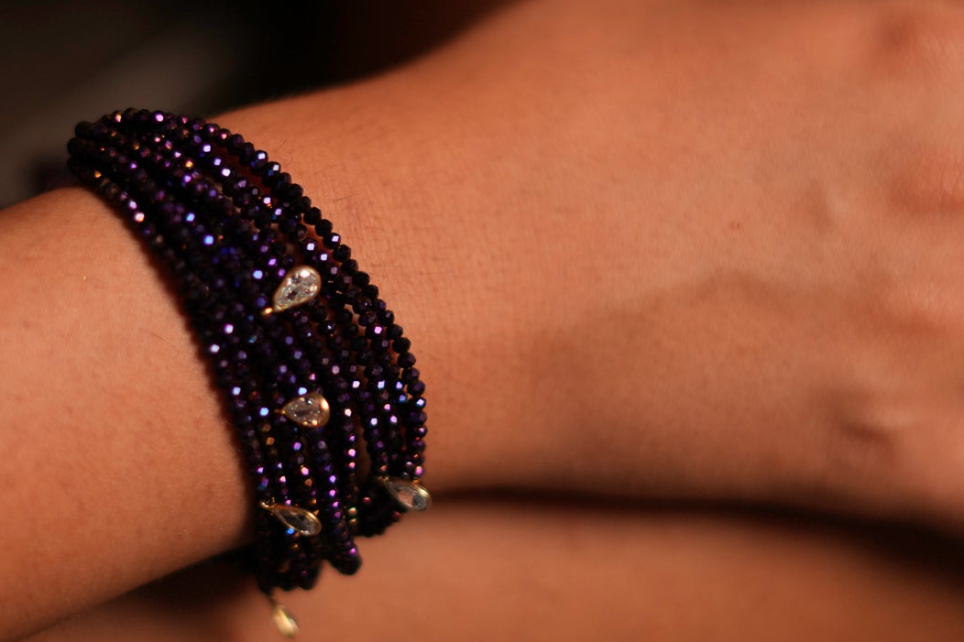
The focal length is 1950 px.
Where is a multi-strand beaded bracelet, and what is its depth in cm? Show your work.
Location: (276, 337)
Endpoints: (160, 114), (370, 535)
Size in the image = √((370 - 160)² + (535 - 114)²) = 470 px
True size ≈ 6.0 cm
Depth = focal length × true size / size in the image = 1950 × 6.0 / 470 = 24.9 cm
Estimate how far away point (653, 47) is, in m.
0.286
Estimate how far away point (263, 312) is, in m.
0.245
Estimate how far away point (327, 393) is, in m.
0.248
